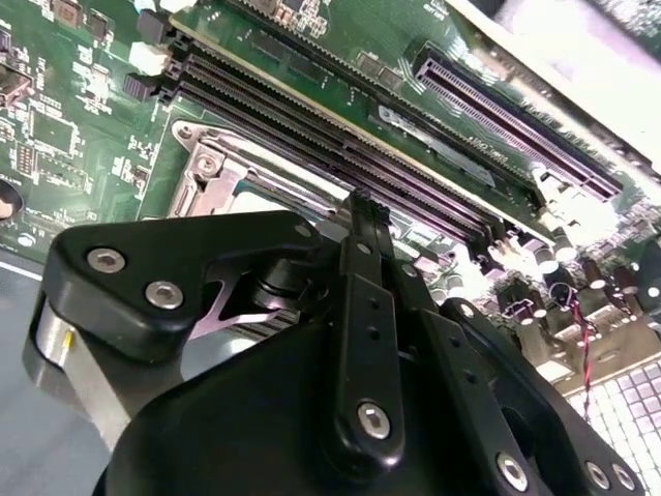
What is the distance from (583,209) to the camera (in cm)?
16.7

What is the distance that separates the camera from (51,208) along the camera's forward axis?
0.613ft

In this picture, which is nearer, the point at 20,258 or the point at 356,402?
the point at 356,402

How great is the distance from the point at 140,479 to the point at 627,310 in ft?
0.69

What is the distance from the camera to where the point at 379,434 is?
2.39 inches

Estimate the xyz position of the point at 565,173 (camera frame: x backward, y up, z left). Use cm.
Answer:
(-14.5, 2.6, -8.3)

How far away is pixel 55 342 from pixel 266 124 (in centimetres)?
9.7

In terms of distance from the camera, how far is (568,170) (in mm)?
144

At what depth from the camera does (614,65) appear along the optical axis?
63 mm

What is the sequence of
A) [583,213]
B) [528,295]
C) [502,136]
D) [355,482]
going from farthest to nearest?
[528,295] > [583,213] > [502,136] > [355,482]

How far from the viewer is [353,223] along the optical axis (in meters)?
0.14

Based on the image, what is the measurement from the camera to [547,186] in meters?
0.16

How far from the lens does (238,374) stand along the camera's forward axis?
0.222ft

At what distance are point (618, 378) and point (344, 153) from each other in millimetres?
159

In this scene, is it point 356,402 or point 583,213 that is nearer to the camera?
point 356,402

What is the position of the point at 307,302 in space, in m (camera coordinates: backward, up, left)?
(-0.109, -0.014, 0.006)

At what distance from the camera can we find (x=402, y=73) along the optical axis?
134mm

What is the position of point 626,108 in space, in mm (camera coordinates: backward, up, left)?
(-67, 23, -49)

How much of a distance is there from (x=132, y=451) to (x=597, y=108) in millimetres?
87

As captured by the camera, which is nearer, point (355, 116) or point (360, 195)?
point (355, 116)

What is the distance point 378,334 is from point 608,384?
0.17m

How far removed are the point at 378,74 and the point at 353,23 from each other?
0.69 inches

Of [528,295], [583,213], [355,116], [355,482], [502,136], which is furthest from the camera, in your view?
[528,295]
